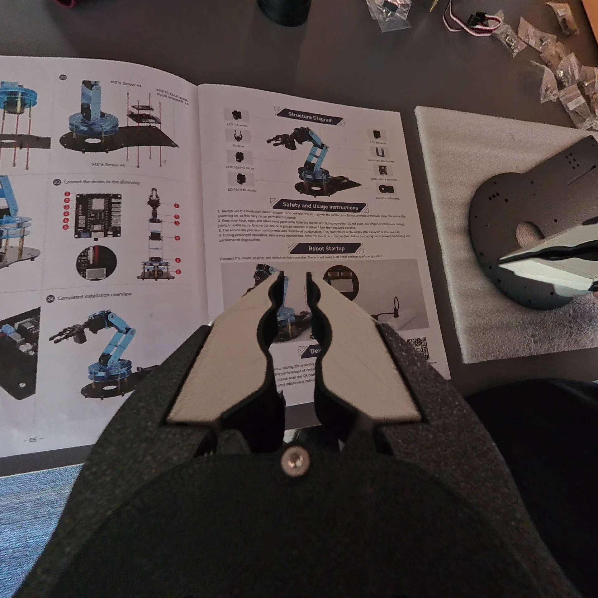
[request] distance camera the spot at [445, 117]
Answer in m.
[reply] 0.286
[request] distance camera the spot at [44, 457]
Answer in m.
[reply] 0.155
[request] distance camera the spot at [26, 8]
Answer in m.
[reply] 0.205
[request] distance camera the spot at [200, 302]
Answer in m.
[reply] 0.193
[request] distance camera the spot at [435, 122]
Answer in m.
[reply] 0.281
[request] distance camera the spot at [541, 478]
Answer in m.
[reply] 0.172
